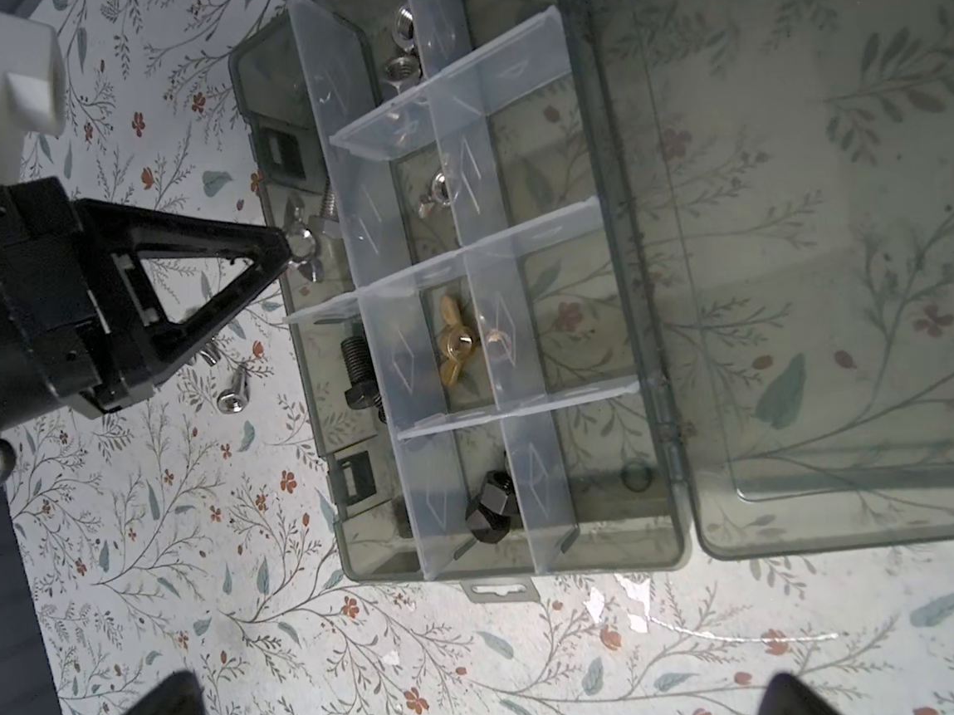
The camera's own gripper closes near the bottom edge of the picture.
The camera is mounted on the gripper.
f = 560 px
After a 560 millimeters push forward along its pointing axis, is the end effector still shy of the black bolt seen at (364,399)? Answer in JSON.

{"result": false}

Quick one: lateral offset from the jaws to the black bolt seen at (364,399)? Report lengths in mm. Answer in JSON. Positive means right.

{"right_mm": -69}

